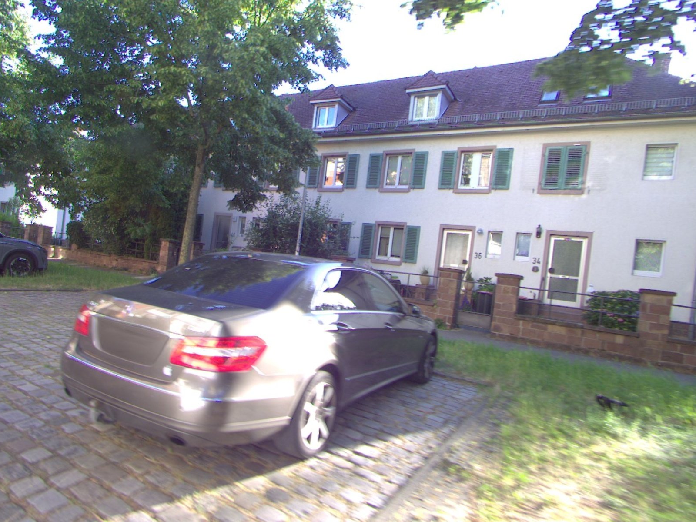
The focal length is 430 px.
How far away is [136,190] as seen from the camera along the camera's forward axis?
1254 cm

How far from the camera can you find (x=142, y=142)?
37.8ft

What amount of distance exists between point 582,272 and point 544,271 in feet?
3.53

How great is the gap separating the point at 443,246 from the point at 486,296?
3.10m

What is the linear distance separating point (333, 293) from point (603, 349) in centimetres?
866

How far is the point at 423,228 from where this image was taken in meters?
16.2

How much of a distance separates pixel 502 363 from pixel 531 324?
3.99 m

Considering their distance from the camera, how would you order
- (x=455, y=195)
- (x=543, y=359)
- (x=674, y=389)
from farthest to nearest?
(x=455, y=195) → (x=543, y=359) → (x=674, y=389)

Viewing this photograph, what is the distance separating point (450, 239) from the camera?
1596 centimetres

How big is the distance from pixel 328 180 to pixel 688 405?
57.9 ft

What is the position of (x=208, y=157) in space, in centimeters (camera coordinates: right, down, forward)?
(-465, -330, 1411)

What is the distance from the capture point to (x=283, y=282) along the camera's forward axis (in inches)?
124

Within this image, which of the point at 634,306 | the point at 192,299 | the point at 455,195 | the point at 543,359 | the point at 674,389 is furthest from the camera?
the point at 455,195

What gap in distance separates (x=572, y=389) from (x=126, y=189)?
1160 cm

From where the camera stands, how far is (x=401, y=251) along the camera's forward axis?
16703 millimetres

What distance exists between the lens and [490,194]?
15.2 meters

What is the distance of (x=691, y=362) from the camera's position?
9099 mm

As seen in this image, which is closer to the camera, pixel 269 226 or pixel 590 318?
pixel 590 318

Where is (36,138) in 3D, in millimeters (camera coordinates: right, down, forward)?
(-13386, -5096, 17917)

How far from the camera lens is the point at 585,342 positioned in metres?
9.98

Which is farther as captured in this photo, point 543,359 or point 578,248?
point 578,248

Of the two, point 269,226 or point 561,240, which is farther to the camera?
point 269,226

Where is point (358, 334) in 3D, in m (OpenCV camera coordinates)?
(0.09, 0.60, 3.63)
